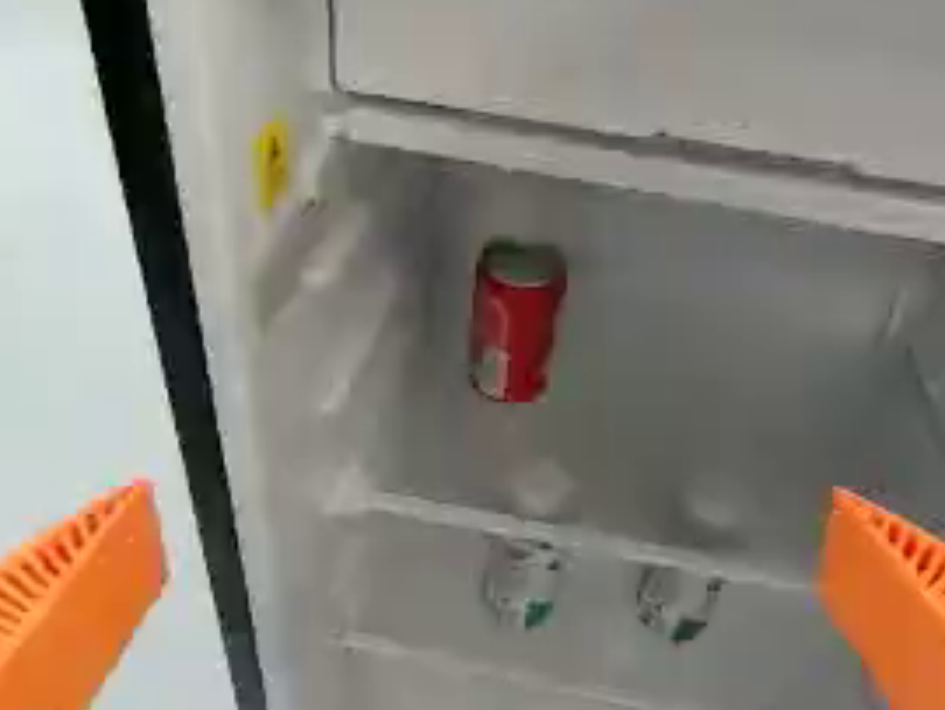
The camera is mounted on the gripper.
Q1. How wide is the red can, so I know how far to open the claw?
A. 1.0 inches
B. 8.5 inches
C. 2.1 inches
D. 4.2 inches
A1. C.

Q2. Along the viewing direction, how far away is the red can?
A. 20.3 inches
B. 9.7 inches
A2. A.

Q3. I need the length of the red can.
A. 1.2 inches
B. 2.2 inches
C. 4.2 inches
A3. C.

